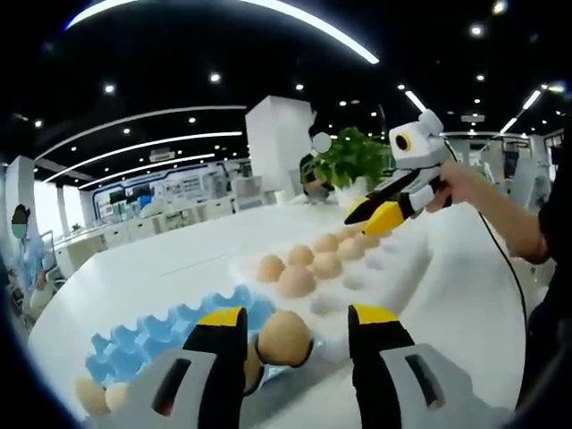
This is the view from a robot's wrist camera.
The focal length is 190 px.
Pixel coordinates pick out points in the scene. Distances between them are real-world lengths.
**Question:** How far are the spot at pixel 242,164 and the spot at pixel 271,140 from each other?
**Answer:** 255 cm

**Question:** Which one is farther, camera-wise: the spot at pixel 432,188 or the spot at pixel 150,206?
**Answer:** the spot at pixel 150,206

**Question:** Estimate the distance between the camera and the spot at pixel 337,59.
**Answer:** 224 cm

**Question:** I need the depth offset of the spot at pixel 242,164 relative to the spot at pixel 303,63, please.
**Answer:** 319 cm

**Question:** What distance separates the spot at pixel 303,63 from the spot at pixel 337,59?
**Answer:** 58 cm

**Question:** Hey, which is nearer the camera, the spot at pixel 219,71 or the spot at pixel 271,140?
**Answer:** the spot at pixel 219,71

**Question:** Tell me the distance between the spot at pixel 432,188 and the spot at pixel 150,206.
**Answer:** 303 cm

